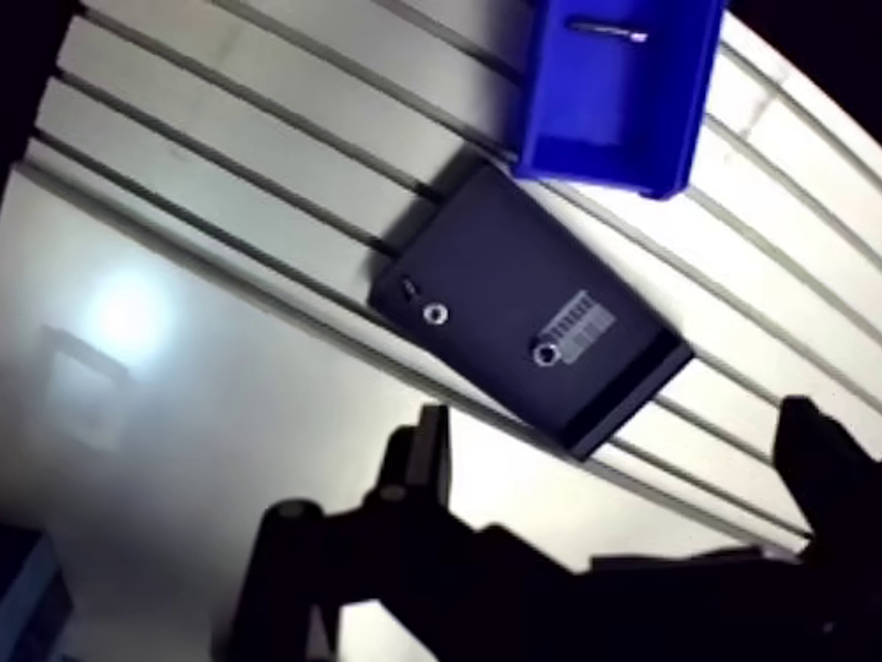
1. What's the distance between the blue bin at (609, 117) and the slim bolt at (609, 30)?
approx. 6.1 centimeters
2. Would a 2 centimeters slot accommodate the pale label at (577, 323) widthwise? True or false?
false
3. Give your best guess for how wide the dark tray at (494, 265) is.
approx. 12.9 centimeters
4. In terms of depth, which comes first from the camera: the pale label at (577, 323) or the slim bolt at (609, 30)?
the slim bolt
